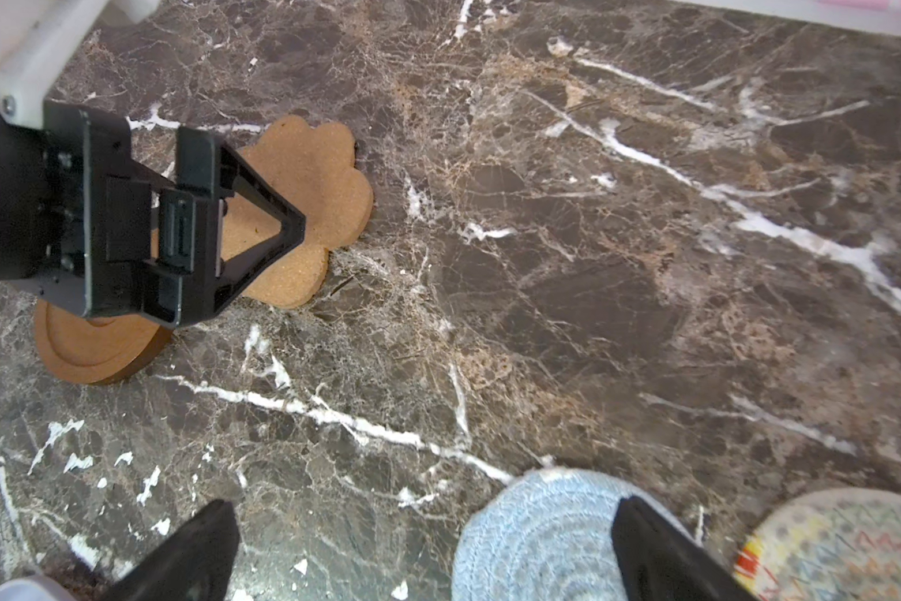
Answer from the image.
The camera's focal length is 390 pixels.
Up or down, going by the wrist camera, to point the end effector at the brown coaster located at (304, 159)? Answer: up
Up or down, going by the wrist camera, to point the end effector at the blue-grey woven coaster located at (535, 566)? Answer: down
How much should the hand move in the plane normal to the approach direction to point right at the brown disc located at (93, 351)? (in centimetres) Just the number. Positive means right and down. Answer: (-20.7, 5.3)
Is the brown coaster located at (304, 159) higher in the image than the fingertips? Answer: yes
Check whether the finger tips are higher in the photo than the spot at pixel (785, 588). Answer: yes
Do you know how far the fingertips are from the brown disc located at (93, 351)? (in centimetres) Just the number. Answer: 25.9
